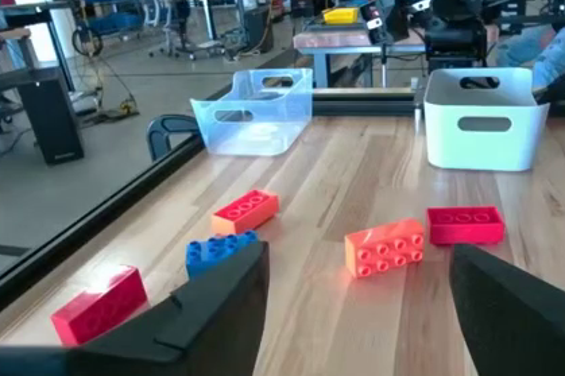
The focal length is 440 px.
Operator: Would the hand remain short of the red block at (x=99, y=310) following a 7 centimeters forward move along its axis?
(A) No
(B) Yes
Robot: (B)
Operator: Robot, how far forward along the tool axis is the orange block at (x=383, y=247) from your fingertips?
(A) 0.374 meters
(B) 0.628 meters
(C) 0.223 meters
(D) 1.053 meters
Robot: (C)
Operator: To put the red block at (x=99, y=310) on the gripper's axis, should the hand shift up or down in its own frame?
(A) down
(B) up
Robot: (A)
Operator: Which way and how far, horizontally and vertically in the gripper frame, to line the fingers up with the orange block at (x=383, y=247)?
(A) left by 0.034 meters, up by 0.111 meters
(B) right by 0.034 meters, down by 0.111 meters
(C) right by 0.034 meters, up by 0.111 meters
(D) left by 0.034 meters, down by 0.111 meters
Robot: (B)
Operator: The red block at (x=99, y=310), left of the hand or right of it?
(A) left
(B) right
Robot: (A)
